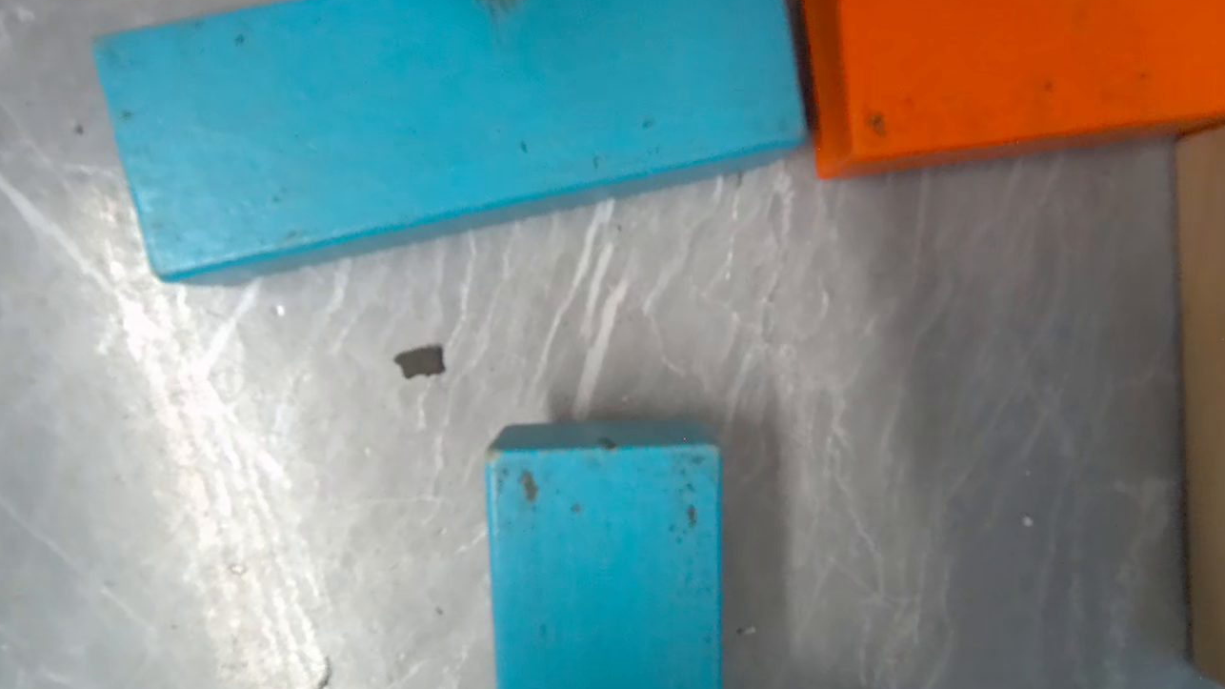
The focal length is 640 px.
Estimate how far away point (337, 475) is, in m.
0.102
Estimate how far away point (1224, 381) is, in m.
0.104
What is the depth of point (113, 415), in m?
0.098
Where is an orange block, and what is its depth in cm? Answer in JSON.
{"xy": [1072, 26], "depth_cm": 9.1}
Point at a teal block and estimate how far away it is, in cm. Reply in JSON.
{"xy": [424, 105], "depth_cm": 8.4}
